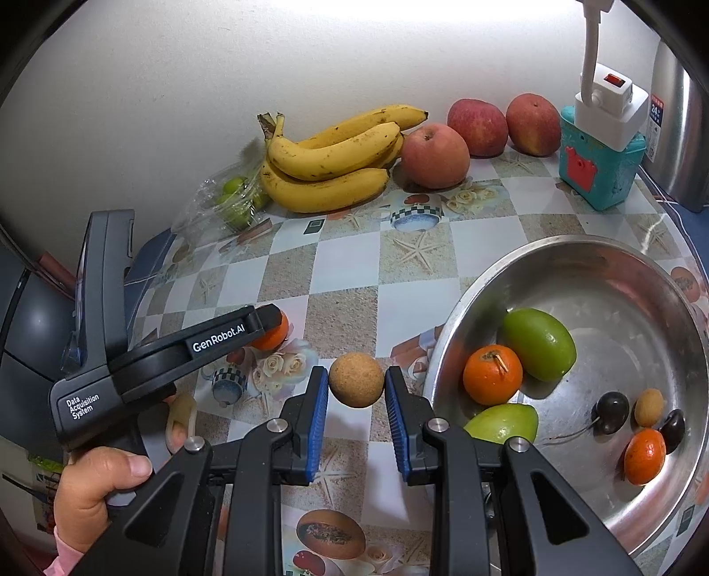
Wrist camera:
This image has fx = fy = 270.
How far apart, point to point, are pixel <304, 246> and pixel <266, 392> (mm)? 157 mm.
Camera distance of pixel <381, 321> (mm)? 211 mm.
How far into the scene is pixel <304, 246>, counting from the camera (mm)? 287 mm.
I'd like to know how much farther pixel <266, 392> is than pixel <573, 310> from where the camera is. In mm, please. 67 mm.
What's the camera depth reading for pixel <148, 270> (mm)? 486 mm.
From the camera's point of view, is pixel <332, 309> more than 500 mm away? True or false? False.
